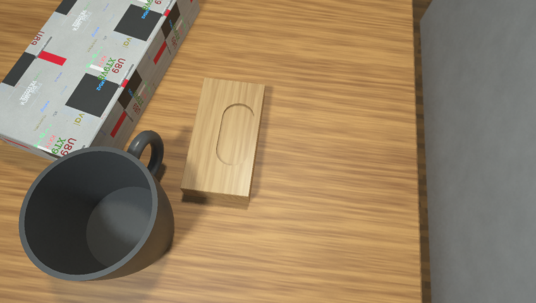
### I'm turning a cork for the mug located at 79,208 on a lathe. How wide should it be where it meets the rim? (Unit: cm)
8 centimeters

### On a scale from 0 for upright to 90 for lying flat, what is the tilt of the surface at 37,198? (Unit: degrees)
0 deg

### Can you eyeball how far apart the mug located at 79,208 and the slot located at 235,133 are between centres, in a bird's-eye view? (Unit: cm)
11 centimeters

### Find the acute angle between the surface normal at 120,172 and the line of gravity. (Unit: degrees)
85 deg

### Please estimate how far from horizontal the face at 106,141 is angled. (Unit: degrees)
90 deg

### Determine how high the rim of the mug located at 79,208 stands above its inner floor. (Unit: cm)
7 centimeters

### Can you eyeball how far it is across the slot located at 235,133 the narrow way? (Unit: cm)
3 centimeters

